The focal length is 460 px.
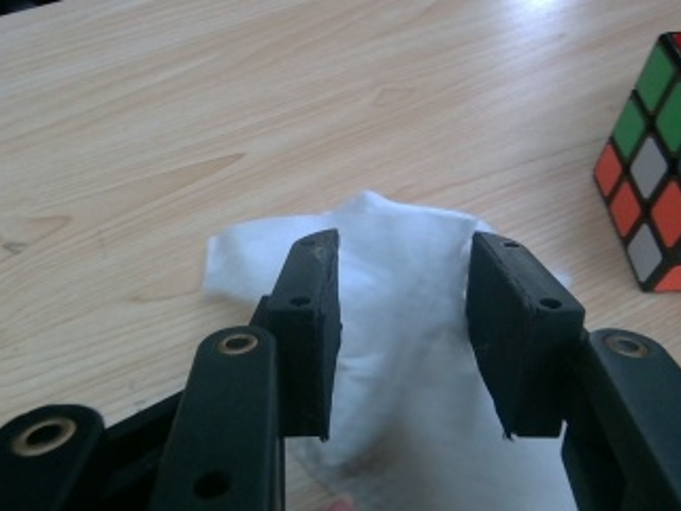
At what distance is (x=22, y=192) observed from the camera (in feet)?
0.651

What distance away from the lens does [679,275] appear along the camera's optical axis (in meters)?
0.135

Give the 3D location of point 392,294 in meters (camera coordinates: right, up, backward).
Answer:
(0.014, -0.011, -0.127)

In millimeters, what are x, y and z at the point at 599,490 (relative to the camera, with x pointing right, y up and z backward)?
(34, -31, -59)

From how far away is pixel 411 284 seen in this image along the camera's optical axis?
124 mm

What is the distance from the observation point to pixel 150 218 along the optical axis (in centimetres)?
18.3

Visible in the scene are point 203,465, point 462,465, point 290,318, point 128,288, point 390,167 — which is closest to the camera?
point 203,465

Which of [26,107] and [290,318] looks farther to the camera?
[26,107]

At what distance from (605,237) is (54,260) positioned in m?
0.200

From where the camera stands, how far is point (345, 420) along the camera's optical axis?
119mm

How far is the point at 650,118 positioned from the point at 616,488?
4.75 inches

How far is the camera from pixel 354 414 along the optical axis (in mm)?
116

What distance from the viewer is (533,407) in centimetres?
7.4

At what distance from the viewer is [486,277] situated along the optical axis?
0.093 metres

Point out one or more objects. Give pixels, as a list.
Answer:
- wipe (394, 228)

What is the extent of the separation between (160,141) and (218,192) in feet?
0.152

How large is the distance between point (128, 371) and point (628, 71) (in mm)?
246

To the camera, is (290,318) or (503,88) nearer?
(290,318)
